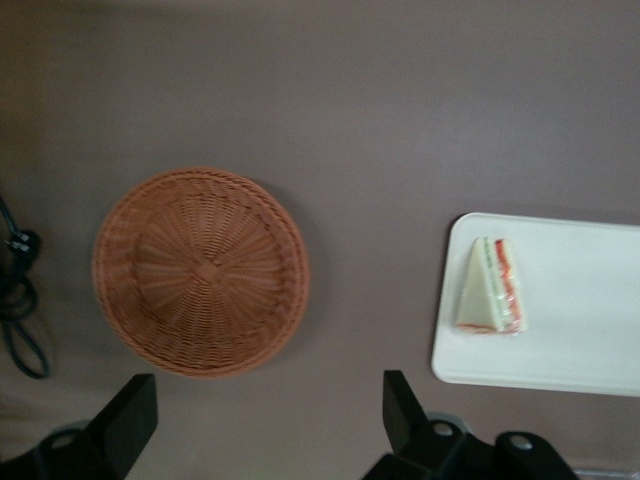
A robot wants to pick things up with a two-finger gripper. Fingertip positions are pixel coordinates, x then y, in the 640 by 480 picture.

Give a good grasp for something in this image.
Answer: [[485, 331], [522, 296]]

